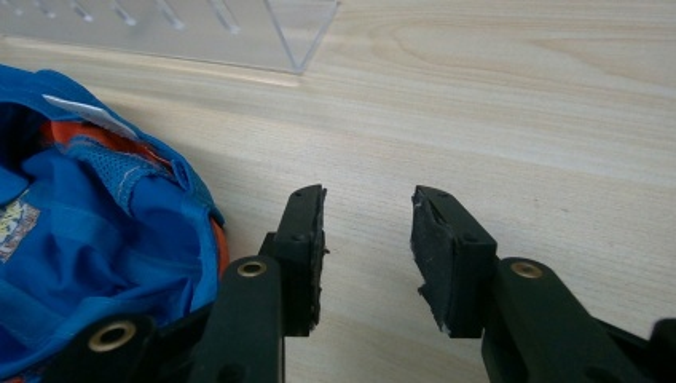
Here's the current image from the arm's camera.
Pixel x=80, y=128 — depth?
0.144 m
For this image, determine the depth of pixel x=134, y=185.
0.120 m
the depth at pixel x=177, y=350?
0.061 m
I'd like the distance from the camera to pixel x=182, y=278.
0.133 m
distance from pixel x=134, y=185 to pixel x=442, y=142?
0.124 m
